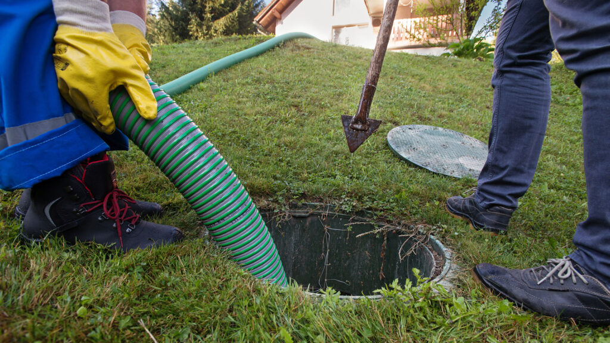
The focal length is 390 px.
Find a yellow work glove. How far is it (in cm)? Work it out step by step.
Position in the image: (132, 37)
Edge pixels: (118, 10), (149, 69)
Span in pixels = sqrt((149 - 118)^2 + (69 - 10)^2) = 67 px
Physical span ≈ 16.1 cm
Depth = focal length * physical span / span in pixels = 390 * 16.1 / 67 = 93.7 cm
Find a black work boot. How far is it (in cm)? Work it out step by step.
Position in the image: (91, 211)
Edge pixels: (31, 196), (181, 234)
Span in pixels = sqrt((181 - 31)^2 + (234 - 196)^2) = 155 px
Physical span ≈ 32.9 cm
Depth = focal length * physical span / span in pixels = 390 * 32.9 / 155 = 82.8 cm
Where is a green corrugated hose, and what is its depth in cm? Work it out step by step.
Position in the image: (205, 168)
Edge pixels: (148, 78), (282, 286)
Span in pixels = sqrt((282 - 148)^2 + (286 - 78)^2) = 247 px
Physical span ≈ 52.9 cm
Depth = focal length * physical span / span in pixels = 390 * 52.9 / 247 = 83.5 cm
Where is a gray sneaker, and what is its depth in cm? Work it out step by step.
Position in the image: (479, 214)
Edge pixels: (447, 202), (507, 223)
Span in pixels = sqrt((507 - 447)^2 + (223 - 202)^2) = 64 px
Physical span ≈ 17.7 cm
Depth = focal length * physical span / span in pixels = 390 * 17.7 / 64 = 107.9 cm
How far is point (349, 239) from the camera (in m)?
1.261
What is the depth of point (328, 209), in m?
1.227
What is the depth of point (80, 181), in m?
0.805
